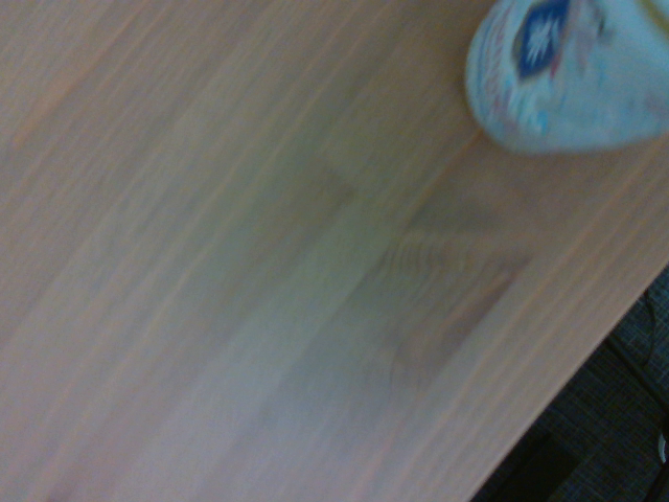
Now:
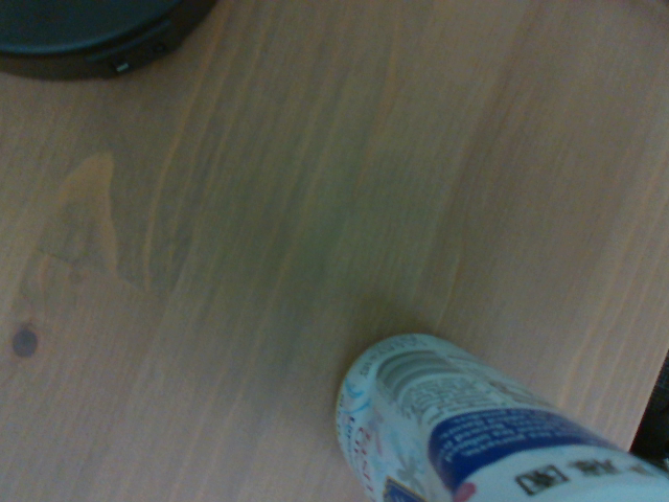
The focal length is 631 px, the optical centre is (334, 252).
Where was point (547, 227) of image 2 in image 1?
out of view
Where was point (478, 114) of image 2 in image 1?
out of view
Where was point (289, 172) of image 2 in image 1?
out of view
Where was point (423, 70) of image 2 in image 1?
out of view
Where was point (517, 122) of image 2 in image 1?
out of view
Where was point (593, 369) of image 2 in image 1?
out of view
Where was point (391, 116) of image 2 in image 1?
out of view
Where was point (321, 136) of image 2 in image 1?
out of view
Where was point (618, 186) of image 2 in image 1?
out of view
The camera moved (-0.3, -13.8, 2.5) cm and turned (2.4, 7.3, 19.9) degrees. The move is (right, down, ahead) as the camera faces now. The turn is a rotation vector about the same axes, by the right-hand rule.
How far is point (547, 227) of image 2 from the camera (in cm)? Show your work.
Same point in image 1: out of view, so can't triangulate
Depth ≈ 23.4 cm
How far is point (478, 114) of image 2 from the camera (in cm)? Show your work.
Same point in image 1: out of view, so can't triangulate
Depth ≈ 22.8 cm
